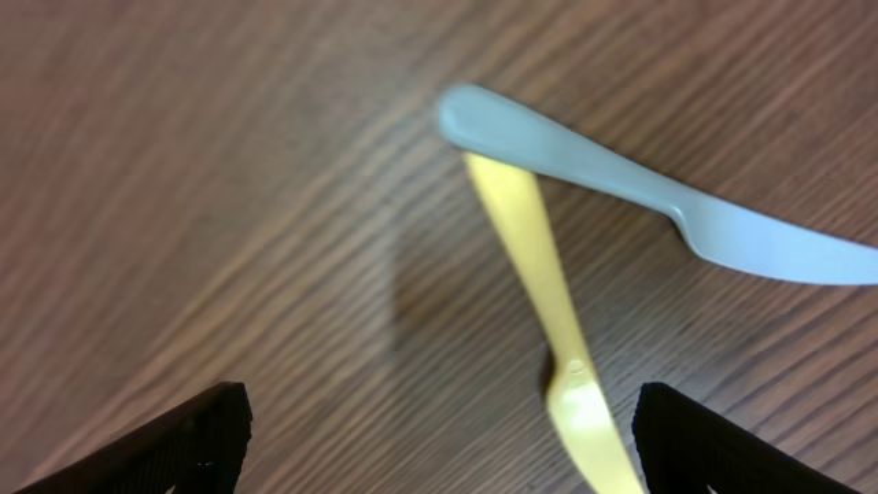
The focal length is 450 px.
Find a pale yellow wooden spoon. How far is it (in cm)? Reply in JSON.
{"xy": [508, 187], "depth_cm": 17.2}
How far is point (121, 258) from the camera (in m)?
0.198
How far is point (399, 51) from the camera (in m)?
0.172
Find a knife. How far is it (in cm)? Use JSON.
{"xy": [742, 239], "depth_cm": 16.4}
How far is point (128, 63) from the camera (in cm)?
18.6
